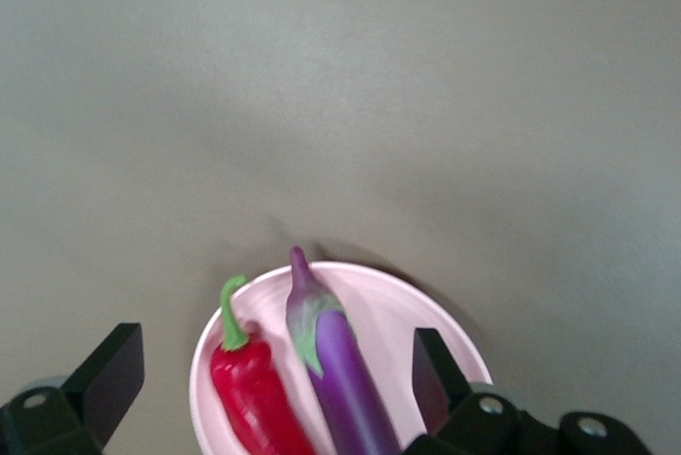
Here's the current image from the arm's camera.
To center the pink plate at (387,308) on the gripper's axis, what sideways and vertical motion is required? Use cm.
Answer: 6 cm right; 3 cm down
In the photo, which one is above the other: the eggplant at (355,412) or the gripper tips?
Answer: The gripper tips
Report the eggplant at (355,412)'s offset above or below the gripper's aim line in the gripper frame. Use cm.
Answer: 8 cm down
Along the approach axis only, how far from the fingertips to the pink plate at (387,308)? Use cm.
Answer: 13 cm
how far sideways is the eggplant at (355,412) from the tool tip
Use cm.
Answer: 4 cm right
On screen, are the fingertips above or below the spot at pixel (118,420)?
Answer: Above
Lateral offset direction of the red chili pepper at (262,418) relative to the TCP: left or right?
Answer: Left
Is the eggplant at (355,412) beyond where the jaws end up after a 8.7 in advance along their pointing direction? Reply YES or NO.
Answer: NO
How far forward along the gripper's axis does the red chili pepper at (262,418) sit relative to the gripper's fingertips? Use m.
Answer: 0.12 m
